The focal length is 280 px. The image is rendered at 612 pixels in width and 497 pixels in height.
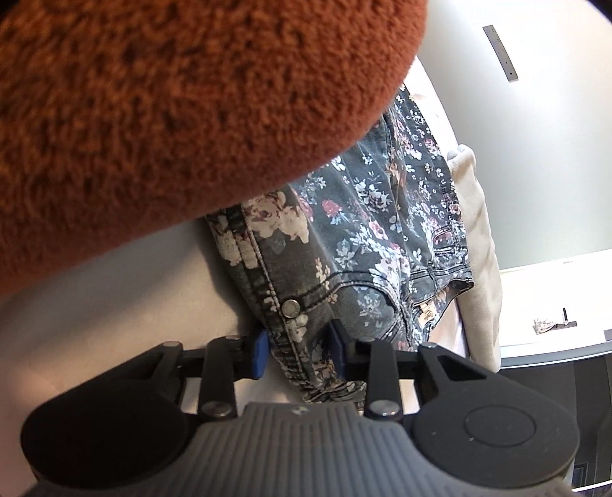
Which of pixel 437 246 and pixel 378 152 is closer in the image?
pixel 378 152

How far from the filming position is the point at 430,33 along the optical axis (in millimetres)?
1279

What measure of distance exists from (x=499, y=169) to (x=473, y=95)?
54.8 cm

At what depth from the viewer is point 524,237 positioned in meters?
1.685

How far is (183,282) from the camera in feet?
0.390

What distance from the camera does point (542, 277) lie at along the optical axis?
1.566 meters

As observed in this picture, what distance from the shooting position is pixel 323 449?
4.3 centimetres

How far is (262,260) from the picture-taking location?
0.125m

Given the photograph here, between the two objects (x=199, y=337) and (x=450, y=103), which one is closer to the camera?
(x=199, y=337)

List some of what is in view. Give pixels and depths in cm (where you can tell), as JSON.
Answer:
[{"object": "beige cloth", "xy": [477, 244], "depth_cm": 47.4}, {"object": "metal button", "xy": [290, 307], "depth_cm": 12.9}, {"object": "rust-orange fuzzy sleeve", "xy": [172, 115]}]

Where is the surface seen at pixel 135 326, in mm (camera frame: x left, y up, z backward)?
(70, -30, -99)

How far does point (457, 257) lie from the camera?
0.394m

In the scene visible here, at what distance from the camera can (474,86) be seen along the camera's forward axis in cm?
134.8

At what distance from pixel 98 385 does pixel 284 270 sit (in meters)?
0.091

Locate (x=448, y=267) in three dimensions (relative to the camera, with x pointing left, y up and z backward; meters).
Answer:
(-0.213, -0.020, -0.376)

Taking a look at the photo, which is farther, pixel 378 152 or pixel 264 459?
pixel 378 152
